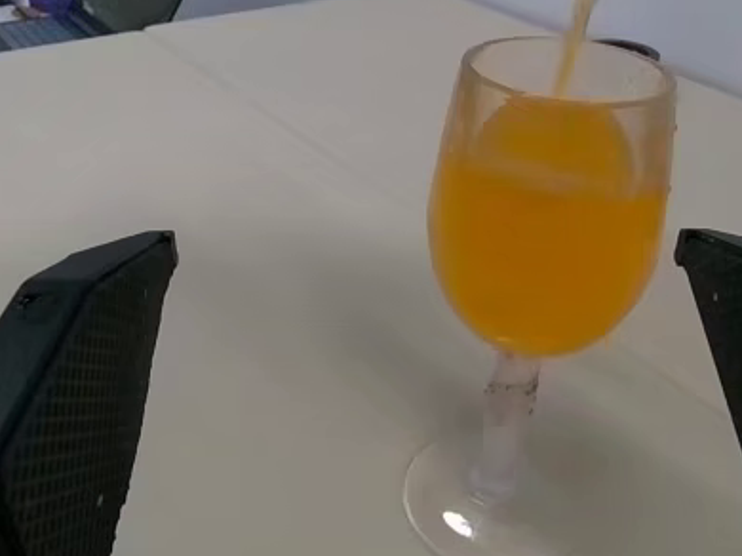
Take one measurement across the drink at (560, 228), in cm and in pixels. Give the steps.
Physical size ≈ 6.0 cm
Opposite edges: (430, 207), (657, 245)
Apparent size = √((657 − 430)² + (245 − 207)²) = 230 px
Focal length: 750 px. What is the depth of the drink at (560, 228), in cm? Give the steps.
Depth = focal length × physical size / apparent size = 750 × 6.0 / 230 = 19.6 cm
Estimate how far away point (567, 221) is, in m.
0.181
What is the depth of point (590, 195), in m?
0.179
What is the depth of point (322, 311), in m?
0.359
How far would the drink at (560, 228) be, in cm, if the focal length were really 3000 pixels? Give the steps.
Depth = focal length × physical size / apparent size = 3000 × 6.0 / 230 = 78.3 cm
